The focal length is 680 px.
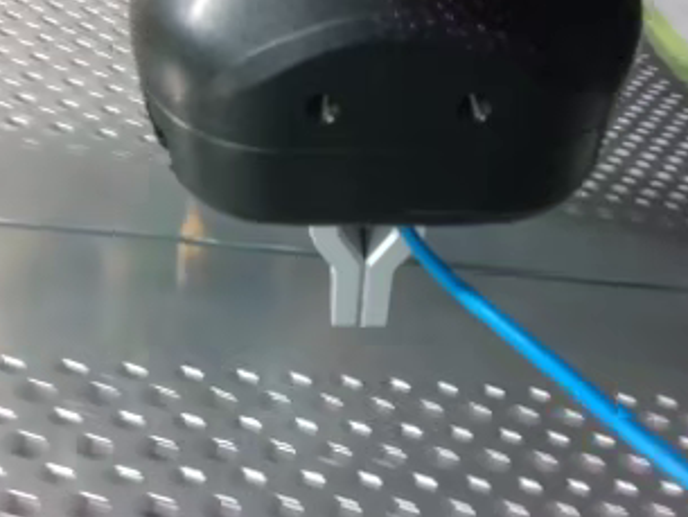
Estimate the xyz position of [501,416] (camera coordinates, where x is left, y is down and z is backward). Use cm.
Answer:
(-6.1, 6.1, -26.9)

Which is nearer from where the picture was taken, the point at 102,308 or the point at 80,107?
the point at 102,308

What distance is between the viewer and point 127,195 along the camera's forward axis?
11.93 inches

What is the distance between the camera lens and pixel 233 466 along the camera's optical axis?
224 mm

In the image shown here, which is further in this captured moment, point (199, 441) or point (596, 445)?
point (596, 445)

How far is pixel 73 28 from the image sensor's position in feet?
1.28

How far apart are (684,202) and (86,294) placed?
348 mm

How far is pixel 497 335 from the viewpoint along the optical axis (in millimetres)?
301

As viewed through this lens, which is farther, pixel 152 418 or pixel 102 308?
pixel 102 308

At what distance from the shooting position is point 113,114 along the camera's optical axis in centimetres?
34.3

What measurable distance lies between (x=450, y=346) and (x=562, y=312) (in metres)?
0.07

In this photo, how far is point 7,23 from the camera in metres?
0.38

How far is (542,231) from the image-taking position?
1.201ft

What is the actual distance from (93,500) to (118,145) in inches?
7.08

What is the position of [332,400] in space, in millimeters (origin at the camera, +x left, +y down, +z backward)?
(4, 53, -253)

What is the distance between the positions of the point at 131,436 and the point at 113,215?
109mm

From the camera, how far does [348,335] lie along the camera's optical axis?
278 mm
